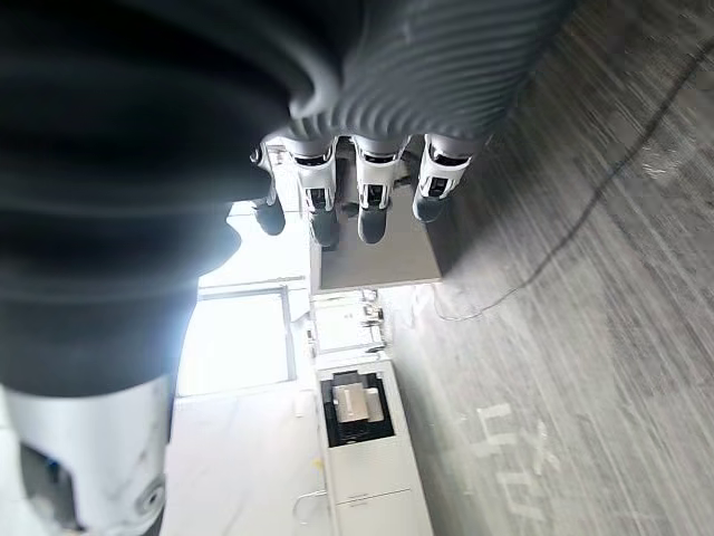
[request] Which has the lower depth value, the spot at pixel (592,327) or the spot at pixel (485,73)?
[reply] The spot at pixel (485,73).
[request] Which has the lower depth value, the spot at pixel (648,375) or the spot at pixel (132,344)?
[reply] The spot at pixel (132,344).
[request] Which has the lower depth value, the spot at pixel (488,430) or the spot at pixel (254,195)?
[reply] The spot at pixel (254,195).
